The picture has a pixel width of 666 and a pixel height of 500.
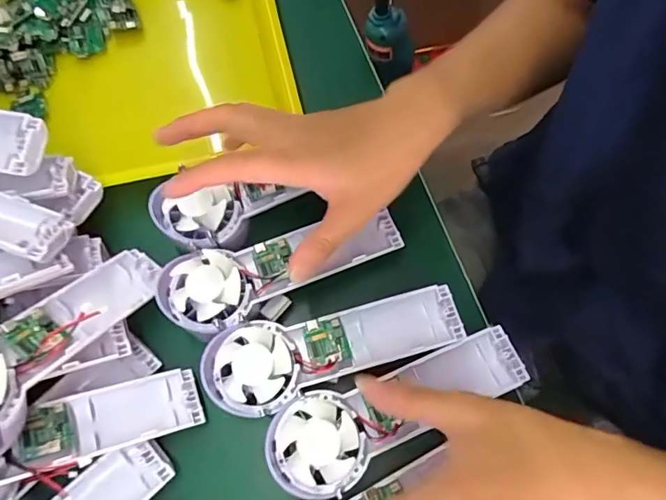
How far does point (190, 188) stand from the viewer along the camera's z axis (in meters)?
0.305

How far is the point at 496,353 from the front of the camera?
0.342 m

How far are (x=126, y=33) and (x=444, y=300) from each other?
0.370 meters

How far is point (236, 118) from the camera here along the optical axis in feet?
1.079

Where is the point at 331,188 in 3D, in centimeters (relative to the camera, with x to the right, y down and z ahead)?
(-0.1, -3.9, 31.7)

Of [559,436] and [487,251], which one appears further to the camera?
[487,251]

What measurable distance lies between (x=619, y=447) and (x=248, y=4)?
0.466 metres

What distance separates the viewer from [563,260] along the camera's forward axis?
1.337 ft

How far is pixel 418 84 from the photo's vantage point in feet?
1.139

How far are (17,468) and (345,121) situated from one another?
0.956 ft

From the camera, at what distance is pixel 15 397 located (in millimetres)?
280

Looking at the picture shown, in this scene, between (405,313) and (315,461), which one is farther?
(405,313)

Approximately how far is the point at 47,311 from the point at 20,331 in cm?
2.0

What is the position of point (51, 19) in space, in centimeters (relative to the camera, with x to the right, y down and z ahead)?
(-25.0, -20.4, 44.5)

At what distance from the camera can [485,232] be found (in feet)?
1.569

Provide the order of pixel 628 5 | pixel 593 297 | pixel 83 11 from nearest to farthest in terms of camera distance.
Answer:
1. pixel 628 5
2. pixel 593 297
3. pixel 83 11

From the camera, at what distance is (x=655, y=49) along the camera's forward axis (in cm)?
25.3

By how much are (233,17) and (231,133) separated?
0.213 m

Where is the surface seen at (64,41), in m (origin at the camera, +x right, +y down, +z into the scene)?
(-0.242, -0.188, 0.453)

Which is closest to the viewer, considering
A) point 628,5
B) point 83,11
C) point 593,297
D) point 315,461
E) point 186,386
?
point 628,5

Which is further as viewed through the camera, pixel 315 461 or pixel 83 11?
pixel 83 11

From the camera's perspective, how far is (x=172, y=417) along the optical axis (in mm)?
349

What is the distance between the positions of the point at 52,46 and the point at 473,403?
0.462 metres
